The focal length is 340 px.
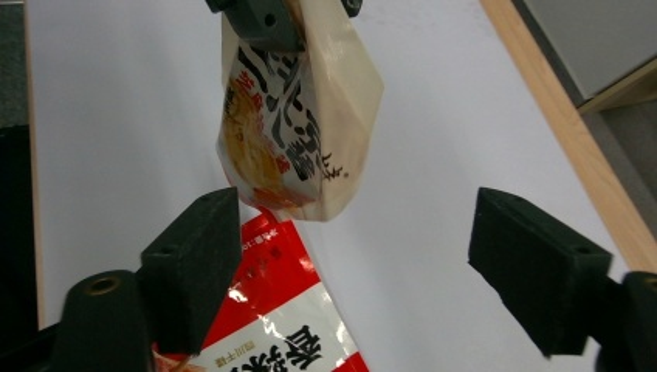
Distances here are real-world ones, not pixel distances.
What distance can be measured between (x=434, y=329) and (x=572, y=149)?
0.993 feet

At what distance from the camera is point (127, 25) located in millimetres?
309

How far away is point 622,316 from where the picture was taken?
0.061 m

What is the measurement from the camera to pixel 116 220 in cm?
24.6

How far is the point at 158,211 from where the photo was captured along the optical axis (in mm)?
256

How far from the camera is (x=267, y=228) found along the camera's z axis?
0.828ft

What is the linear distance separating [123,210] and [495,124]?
36.8 cm

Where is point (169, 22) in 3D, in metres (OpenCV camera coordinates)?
(-0.152, -0.157, 0.321)

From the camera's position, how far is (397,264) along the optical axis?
0.285 m

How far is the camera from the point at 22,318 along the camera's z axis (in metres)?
0.260

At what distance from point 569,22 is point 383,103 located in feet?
4.473

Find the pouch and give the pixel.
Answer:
(299, 130)

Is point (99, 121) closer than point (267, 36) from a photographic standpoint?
No

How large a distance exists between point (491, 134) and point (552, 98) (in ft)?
0.491

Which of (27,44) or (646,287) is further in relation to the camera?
(27,44)

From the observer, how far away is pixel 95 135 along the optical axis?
266 millimetres

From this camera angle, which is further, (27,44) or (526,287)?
(27,44)

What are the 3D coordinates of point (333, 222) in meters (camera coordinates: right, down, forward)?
(0.005, 0.031, 0.285)
